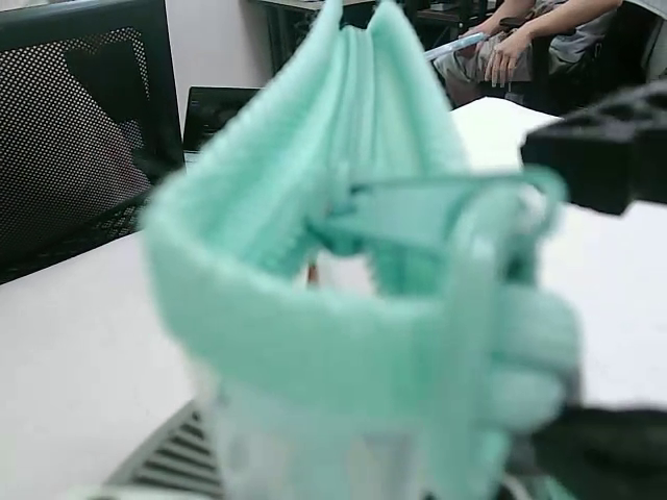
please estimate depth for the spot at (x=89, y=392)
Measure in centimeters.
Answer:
27.7
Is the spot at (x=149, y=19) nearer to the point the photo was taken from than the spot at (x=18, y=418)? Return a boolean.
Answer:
false
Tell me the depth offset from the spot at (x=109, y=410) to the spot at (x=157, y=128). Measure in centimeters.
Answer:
29.9
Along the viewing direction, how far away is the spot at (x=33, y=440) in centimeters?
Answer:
25.5
